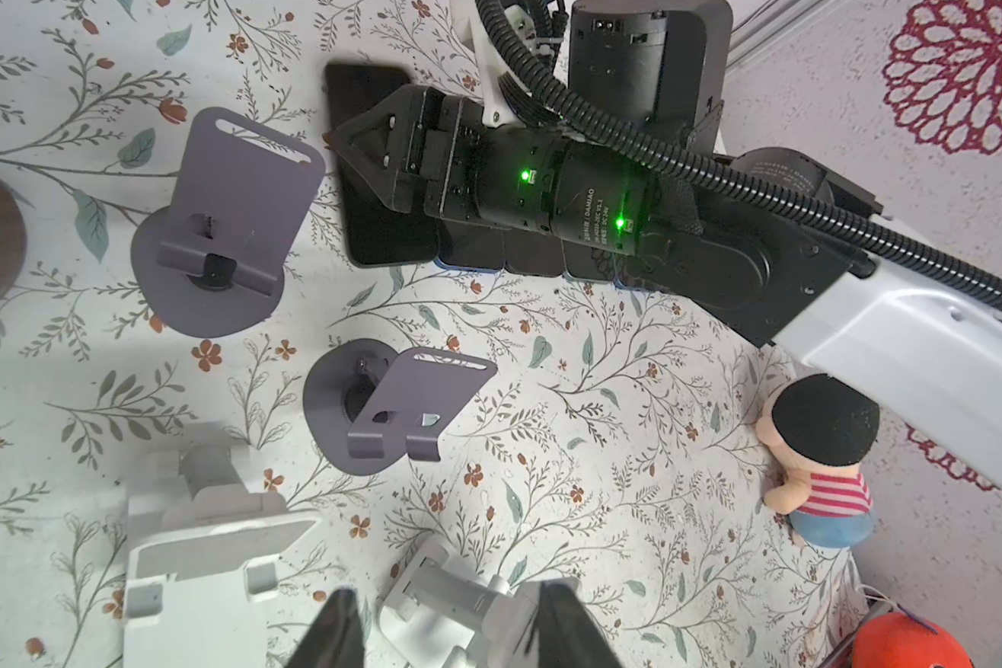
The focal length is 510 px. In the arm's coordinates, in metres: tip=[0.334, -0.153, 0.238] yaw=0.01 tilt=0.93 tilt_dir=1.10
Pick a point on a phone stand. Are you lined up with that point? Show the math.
Phone stand: at (212, 245)
Going straight down, the gripper lands at: (452, 618)
Gap right in the image ≈ -0.034 m
Gap up in the image ≈ 0.140 m
Image right, in the arm's axes = (cos(yaw), sin(yaw)) = (cos(0.01), sin(0.01)) = (1.000, 0.010)
Image up, in the arm's axes = (-sin(yaw), cos(yaw)) = (-0.010, 1.000)
Move = gap right * image right + gap up * image up = -0.034 * (1.000, 0.010) + 0.140 * (-0.010, 1.000) = (-0.035, 0.140) m
New position = tip + move = (0.334, -0.153) + (-0.035, 0.140) = (0.299, -0.013) m
Length of the move = sqrt((-0.035)^2 + 0.140^2) = 0.144 m
Lined up (within 0.02 m)? 0.144 >= 0.02, so no
